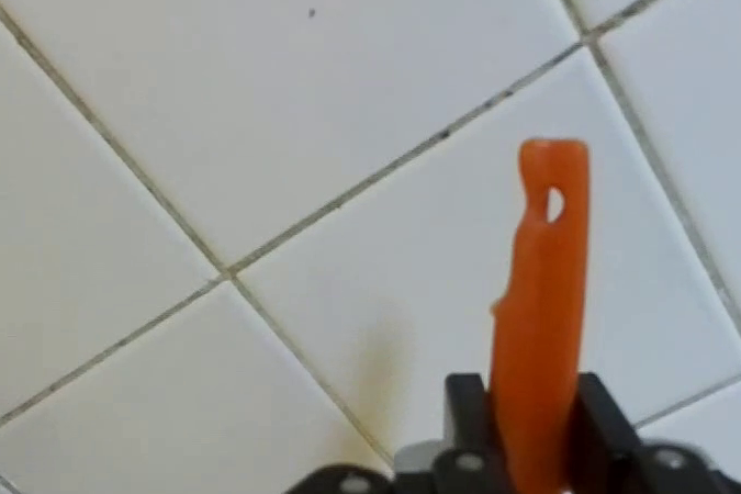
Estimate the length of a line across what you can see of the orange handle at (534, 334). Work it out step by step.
Actual size ~ 1.7 cm
Edge pixels: (494, 331), (579, 339)
Size in pixels = sqrt((579 - 494)**2 + (339 - 331)**2) = 85 px
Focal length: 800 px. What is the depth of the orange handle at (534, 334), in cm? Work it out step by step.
Depth = focal length * actual size / size in pixels = 800 * 1.7 / 85 = 16.0 cm
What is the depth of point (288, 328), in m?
0.233
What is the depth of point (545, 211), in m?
0.153
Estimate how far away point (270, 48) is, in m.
0.193
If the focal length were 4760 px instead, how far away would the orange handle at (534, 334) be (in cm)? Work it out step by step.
Depth = focal length * actual size / size in pixels = 4760 * 1.7 / 85 = 95.2 cm
